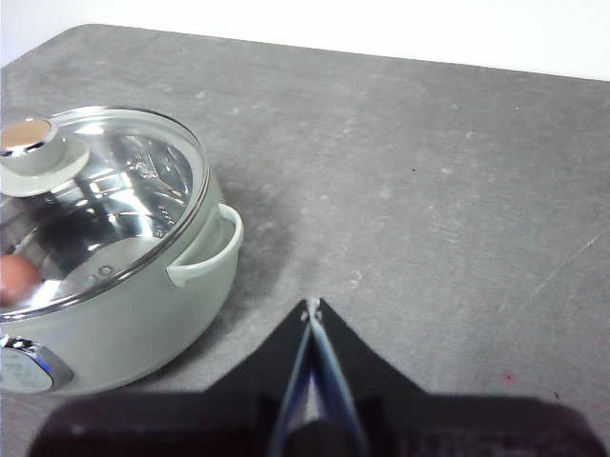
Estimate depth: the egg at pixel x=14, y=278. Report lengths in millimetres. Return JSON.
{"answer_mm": 364}
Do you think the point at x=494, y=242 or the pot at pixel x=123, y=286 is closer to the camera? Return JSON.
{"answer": "pot at pixel x=123, y=286"}
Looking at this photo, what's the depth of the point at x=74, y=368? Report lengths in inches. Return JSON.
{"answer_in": 12.3}
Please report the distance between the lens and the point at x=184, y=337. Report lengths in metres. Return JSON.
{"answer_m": 0.364}
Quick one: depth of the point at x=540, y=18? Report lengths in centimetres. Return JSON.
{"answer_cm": 62.5}
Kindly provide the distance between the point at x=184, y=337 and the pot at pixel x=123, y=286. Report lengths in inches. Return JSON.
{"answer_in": 3.7}
